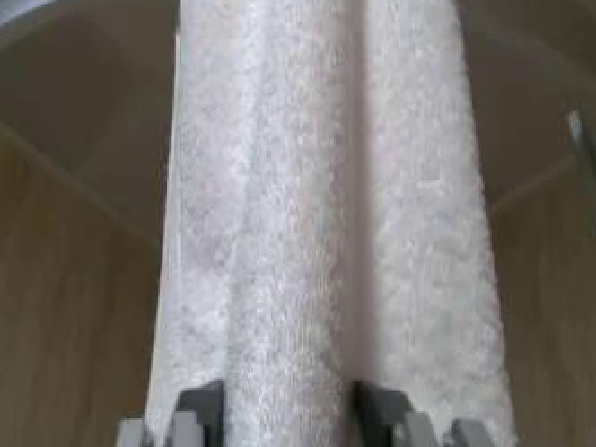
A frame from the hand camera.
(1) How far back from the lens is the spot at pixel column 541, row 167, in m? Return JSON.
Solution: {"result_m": 1.049}
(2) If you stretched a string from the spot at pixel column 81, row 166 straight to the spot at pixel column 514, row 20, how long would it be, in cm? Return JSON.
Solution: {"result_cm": 82.3}
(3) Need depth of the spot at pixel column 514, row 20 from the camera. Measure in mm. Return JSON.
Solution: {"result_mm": 417}
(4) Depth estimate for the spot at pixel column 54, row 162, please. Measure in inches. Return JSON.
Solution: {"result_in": 40.7}
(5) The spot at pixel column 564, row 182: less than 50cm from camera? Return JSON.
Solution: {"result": false}
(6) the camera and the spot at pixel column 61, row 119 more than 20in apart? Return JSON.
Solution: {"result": true}
